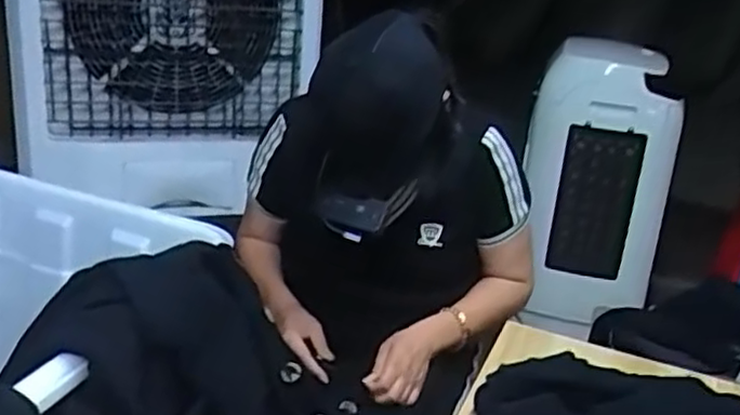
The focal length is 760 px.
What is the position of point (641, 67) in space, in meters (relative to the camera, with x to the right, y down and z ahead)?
(0.597, -0.309, 1.667)

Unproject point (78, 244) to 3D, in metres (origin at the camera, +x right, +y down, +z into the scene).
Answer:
(-0.481, 0.062, 1.250)

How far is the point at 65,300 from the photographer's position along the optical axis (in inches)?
34.15

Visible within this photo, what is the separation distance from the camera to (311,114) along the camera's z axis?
114.4cm

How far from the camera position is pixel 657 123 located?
1748 mm

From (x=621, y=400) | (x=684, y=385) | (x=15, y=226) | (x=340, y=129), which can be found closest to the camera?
(x=621, y=400)

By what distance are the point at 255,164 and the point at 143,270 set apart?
1.262 feet

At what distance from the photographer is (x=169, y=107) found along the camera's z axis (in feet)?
6.134

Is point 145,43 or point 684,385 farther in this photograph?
point 145,43

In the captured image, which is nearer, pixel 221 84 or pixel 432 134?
pixel 432 134

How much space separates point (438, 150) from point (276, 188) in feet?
1.214

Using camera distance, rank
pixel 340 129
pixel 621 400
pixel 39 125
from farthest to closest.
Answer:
pixel 39 125 → pixel 340 129 → pixel 621 400

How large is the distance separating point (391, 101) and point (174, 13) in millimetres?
1029

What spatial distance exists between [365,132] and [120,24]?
987 millimetres

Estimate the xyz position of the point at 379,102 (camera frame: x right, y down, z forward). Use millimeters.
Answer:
(12, -139, 1001)

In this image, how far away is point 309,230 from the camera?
123.2 cm

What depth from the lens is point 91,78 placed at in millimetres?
1826

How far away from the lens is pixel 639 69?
165.2 cm

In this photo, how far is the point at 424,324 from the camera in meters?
1.121

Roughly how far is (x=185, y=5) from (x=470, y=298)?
3.608 ft

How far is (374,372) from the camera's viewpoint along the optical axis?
40.96 inches

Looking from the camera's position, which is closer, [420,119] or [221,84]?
[420,119]

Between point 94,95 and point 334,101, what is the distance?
0.991m
